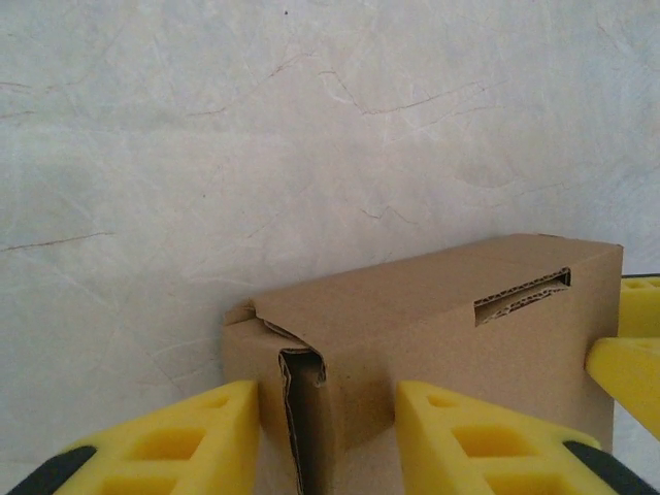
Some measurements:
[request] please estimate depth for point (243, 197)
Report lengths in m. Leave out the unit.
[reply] 0.126
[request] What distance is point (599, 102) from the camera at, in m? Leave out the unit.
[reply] 0.269
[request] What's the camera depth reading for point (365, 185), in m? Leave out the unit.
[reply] 0.155
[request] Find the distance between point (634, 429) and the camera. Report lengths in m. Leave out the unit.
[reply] 0.368
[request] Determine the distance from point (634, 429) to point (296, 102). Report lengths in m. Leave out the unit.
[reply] 0.432
